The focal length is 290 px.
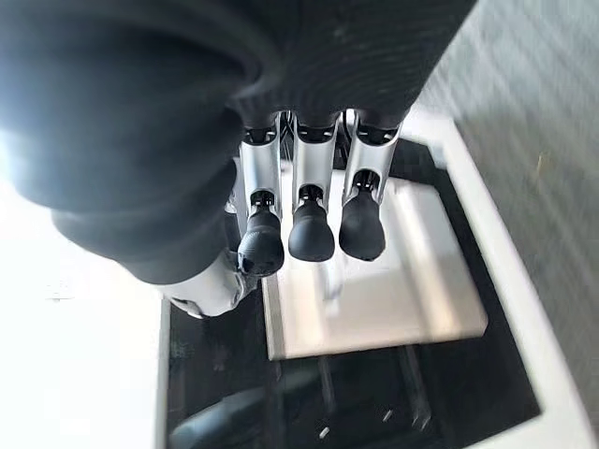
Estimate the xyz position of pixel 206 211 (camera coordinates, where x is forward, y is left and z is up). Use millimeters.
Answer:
(73, 20, 7)

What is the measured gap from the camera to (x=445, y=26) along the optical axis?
2.24 inches

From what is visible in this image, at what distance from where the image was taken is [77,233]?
6.3 centimetres

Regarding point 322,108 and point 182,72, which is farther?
point 322,108

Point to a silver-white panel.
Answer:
[374, 299]

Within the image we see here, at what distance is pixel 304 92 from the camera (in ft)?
0.24

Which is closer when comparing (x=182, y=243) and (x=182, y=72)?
(x=182, y=72)

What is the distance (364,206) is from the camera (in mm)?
127

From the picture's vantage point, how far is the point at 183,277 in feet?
0.29

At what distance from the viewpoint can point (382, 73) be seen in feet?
0.22

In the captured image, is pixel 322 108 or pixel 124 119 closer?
pixel 124 119

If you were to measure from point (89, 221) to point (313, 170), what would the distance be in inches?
3.57

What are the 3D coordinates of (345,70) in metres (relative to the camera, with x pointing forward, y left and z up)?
(0.066, -0.014, 0.038)

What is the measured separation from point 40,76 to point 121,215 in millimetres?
27

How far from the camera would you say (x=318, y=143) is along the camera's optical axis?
119 mm

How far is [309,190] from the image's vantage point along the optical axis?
0.14 metres

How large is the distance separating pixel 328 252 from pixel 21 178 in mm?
100

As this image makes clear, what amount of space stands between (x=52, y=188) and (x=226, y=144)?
33 millimetres
